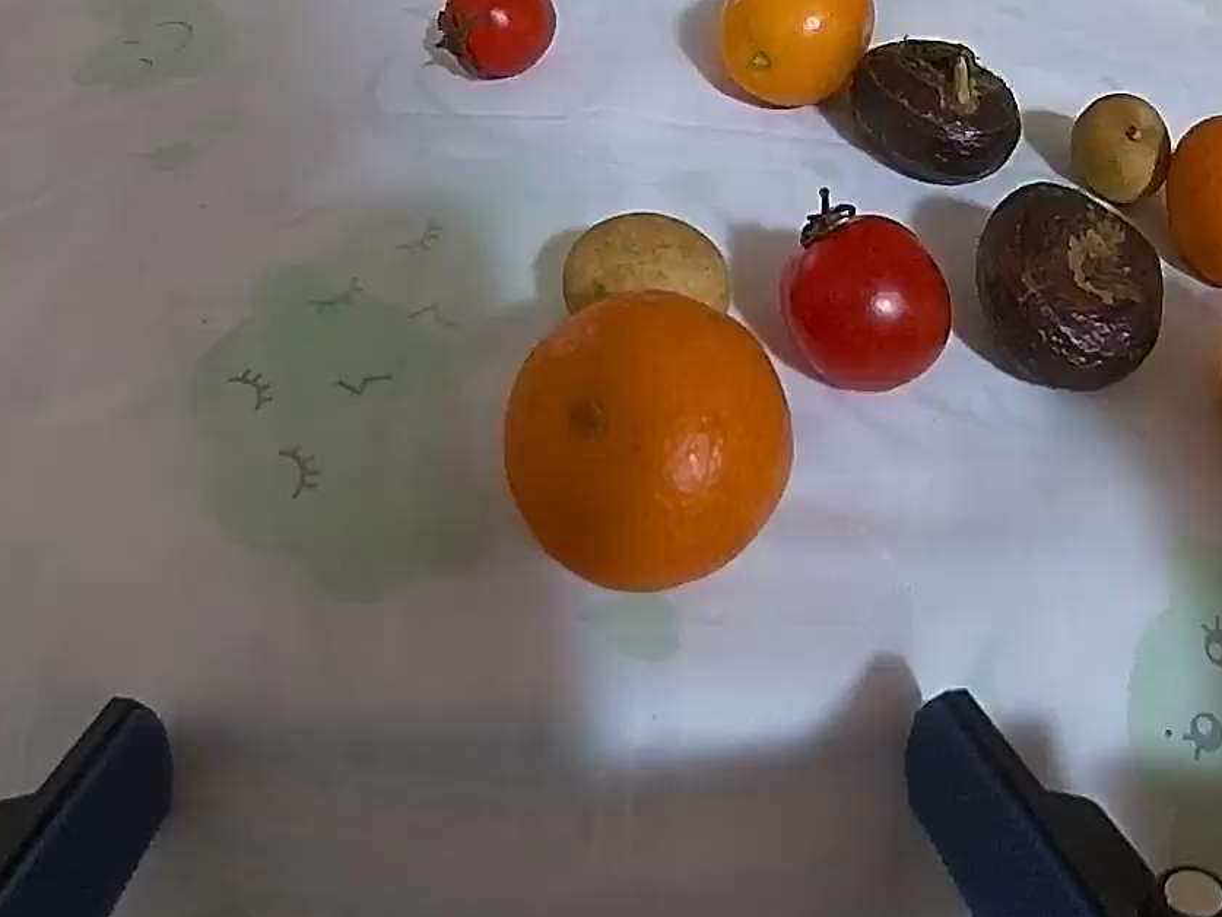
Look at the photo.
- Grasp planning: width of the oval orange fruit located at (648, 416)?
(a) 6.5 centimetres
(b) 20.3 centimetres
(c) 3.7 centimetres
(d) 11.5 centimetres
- c
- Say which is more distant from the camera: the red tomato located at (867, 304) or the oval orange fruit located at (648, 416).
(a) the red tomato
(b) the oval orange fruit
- a
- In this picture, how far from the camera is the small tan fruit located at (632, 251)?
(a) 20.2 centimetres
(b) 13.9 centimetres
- b
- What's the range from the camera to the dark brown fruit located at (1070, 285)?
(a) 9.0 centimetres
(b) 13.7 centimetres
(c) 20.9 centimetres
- b
